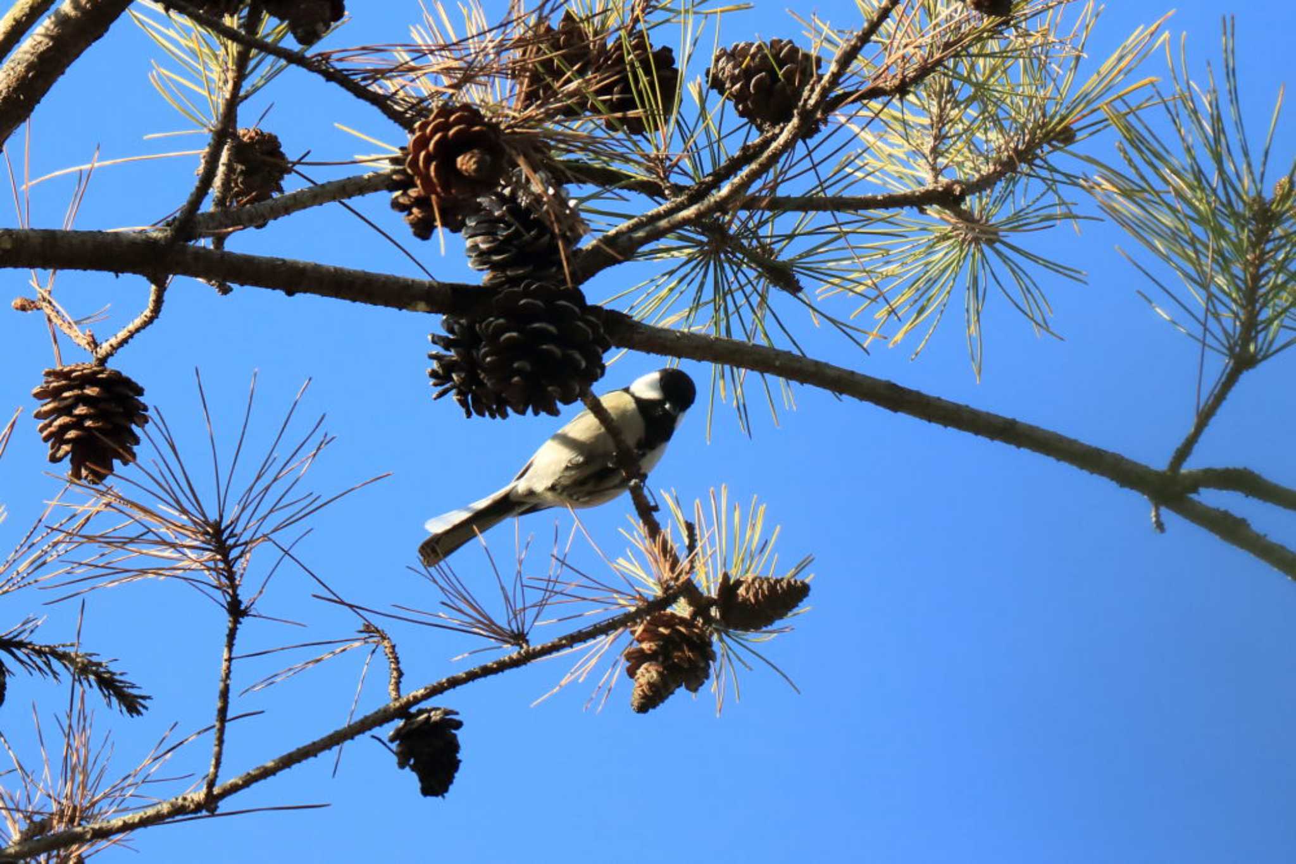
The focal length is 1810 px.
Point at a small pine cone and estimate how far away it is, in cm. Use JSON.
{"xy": [539, 347], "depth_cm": 66.7}
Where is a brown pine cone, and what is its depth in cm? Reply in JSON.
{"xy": [90, 419], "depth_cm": 66.1}
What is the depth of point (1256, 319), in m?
0.664
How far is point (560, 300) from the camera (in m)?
0.677
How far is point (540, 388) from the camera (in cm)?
67.1
